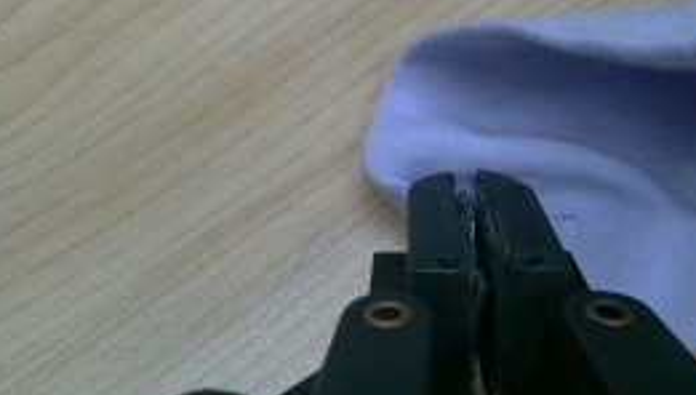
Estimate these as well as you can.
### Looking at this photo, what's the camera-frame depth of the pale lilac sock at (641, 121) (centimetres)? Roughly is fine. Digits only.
10

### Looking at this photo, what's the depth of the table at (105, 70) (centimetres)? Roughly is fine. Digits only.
13

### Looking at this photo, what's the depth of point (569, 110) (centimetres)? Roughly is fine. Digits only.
11

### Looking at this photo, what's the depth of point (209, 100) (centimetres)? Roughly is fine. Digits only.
13

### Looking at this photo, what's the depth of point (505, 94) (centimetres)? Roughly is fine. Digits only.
11

